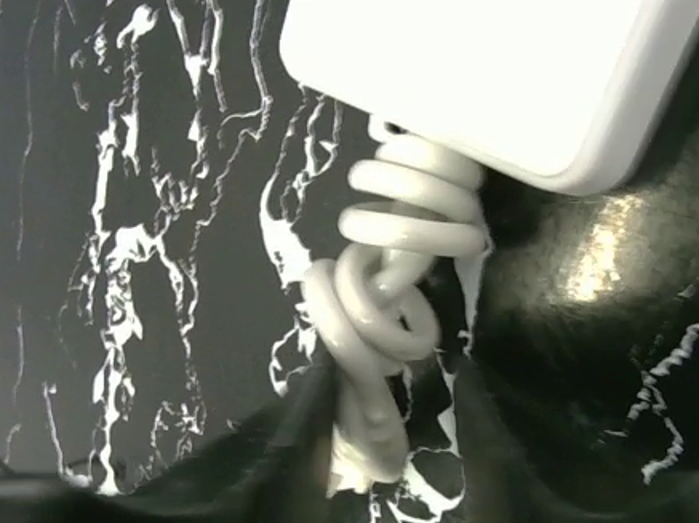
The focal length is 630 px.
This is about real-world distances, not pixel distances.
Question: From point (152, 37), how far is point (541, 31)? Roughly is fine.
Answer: Roughly 16 centimetres.

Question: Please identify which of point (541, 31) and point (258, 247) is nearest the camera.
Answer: Point (541, 31), it seems.

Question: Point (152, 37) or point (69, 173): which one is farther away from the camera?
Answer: My answer is point (69, 173).

